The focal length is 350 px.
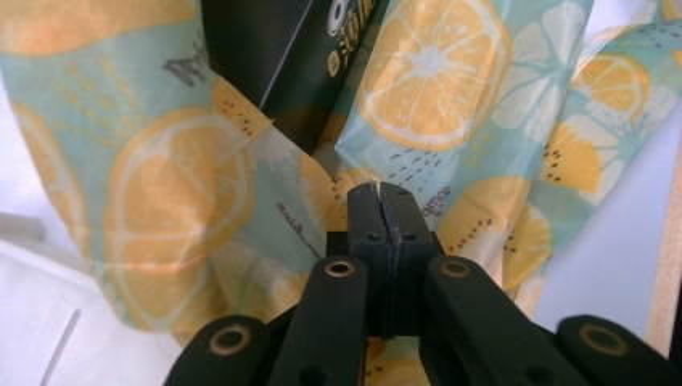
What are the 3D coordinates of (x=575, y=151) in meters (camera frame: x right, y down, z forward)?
(0.088, -0.016, 0.131)

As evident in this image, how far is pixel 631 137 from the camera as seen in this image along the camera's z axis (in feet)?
0.42

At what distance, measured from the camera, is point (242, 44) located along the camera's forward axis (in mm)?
106

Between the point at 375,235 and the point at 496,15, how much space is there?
77mm

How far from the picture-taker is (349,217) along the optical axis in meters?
0.09

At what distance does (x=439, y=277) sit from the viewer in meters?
0.07

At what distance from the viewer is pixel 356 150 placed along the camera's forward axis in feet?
0.40

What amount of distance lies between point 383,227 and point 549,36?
0.08 metres

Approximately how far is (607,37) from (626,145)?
0.05 metres

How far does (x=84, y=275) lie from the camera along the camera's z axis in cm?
15.1

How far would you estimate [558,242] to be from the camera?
0.398 feet

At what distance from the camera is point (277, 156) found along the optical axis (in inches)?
3.54

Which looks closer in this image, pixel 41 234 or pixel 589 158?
pixel 589 158

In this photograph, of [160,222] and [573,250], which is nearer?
[160,222]

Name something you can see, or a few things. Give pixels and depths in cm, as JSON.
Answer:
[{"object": "box", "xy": [266, 49], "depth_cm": 10.8}, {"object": "cloth", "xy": [169, 185], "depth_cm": 6.4}]

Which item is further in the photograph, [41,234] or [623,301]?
[41,234]

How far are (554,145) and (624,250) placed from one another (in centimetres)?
4.6

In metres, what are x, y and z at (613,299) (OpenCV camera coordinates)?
(0.098, 0.038, 0.124)
